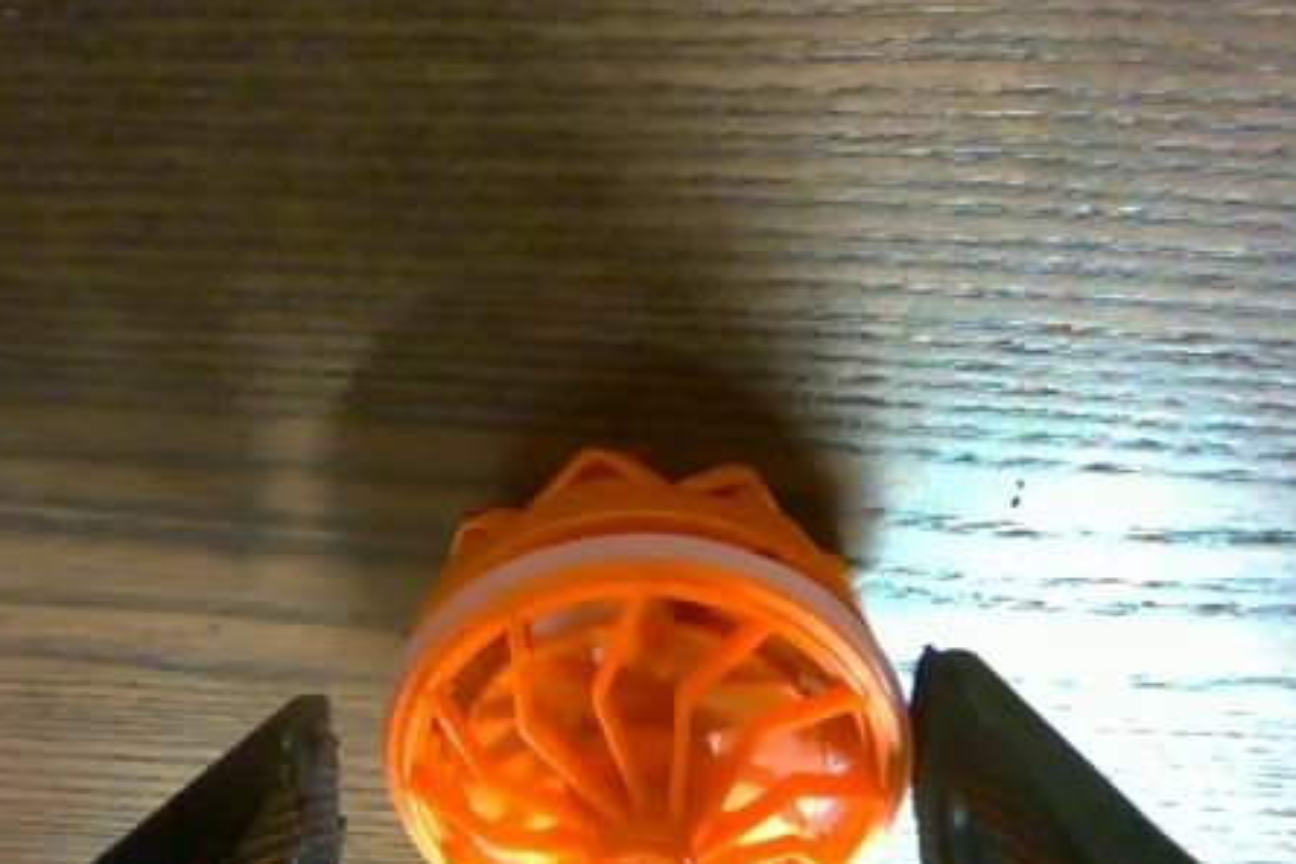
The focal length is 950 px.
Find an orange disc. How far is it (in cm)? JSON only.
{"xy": [649, 734], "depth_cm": 8.5}
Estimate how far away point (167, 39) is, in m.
0.091
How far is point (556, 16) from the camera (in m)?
0.089
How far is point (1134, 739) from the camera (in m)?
0.116
